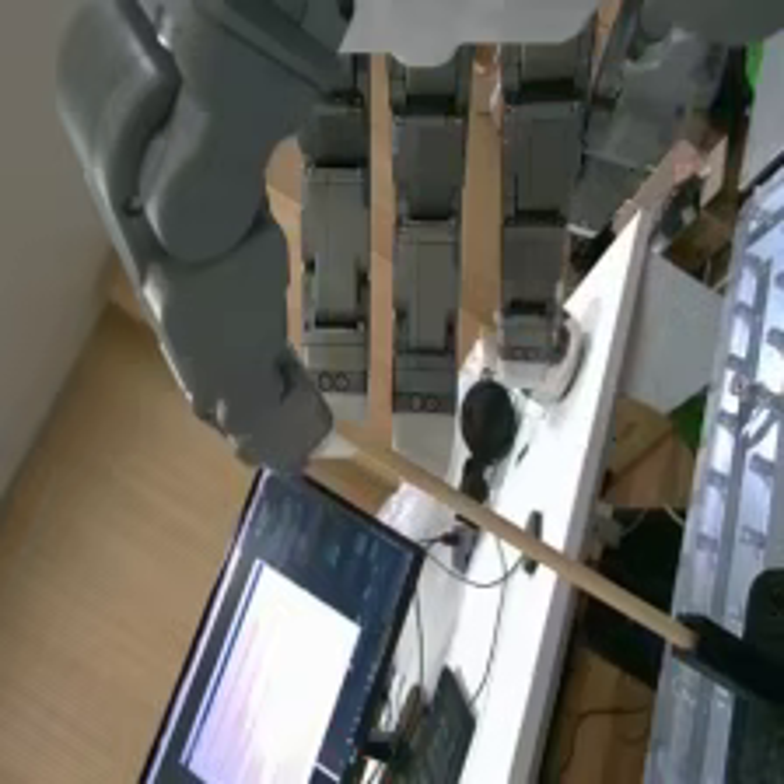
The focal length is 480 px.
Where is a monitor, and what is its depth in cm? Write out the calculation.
Location: (281, 680)
Opposite edges: (204, 623), (381, 690)
Apparent span = sqrt((381 - 204)^2 + (690 - 623)^2) = 189 px
Physical span ≈ 32.0 cm
Depth = focal length * physical span / apparent span = 480 * 32.0 / 189 = 81.3 cm
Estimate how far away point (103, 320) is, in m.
2.530
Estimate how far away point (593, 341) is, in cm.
64.2
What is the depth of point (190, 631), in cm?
229.7
